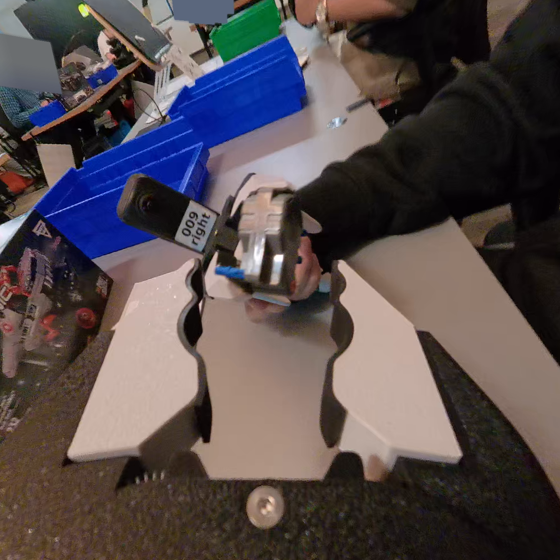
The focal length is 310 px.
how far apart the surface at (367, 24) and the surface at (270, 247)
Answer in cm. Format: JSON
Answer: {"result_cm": 105.0}
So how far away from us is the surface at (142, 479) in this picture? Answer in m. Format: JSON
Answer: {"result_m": 0.061}
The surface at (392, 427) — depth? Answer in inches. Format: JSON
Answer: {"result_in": 2.6}
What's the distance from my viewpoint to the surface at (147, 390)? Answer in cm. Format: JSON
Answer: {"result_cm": 7.1}
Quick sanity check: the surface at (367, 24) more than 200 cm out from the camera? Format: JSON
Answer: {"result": false}
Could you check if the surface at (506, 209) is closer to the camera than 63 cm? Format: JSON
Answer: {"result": false}
